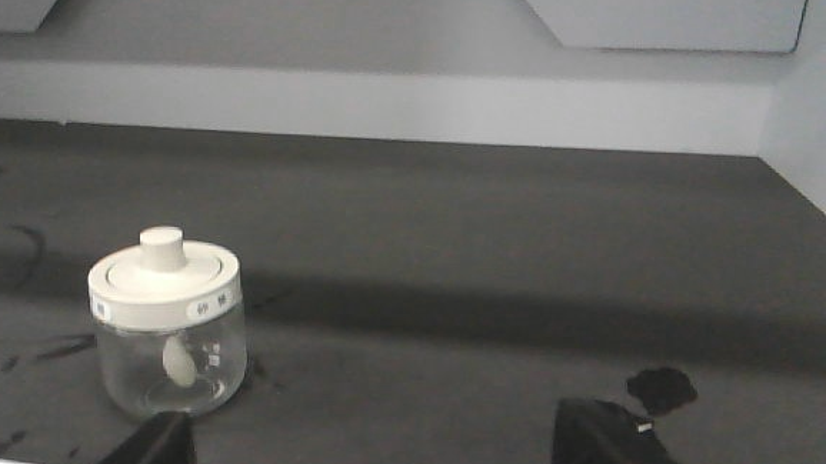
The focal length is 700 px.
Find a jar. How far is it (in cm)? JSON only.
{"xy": [166, 309], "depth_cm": 36.6}
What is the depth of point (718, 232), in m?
0.677
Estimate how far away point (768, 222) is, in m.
0.699
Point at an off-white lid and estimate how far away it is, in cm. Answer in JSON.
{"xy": [170, 281], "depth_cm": 38.0}
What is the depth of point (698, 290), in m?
0.566
